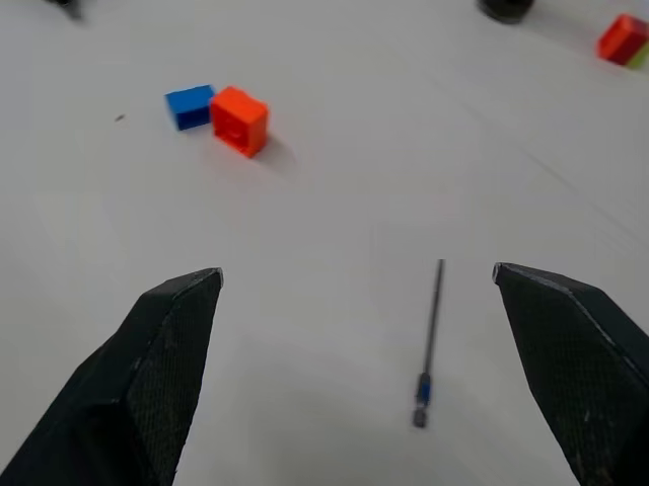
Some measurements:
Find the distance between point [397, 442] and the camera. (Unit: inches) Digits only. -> 7.0
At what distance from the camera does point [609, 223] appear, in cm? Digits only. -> 28.3
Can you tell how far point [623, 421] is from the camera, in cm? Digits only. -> 6.0
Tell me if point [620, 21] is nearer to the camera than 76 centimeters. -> yes
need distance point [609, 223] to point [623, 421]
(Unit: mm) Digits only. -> 278
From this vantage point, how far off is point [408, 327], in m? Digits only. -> 0.217
